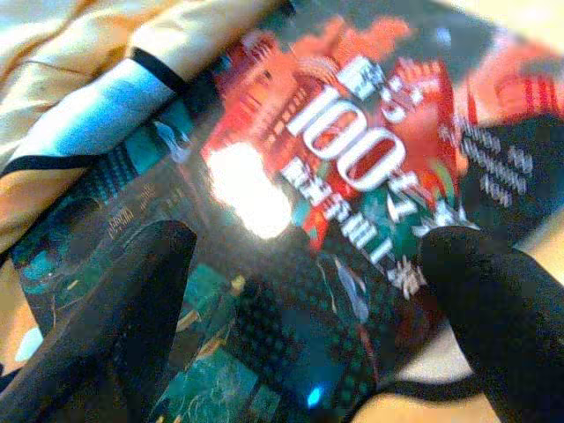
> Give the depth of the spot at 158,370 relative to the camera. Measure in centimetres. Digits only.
7.3
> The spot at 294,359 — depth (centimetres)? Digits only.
10.8
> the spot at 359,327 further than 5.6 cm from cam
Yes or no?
Yes.
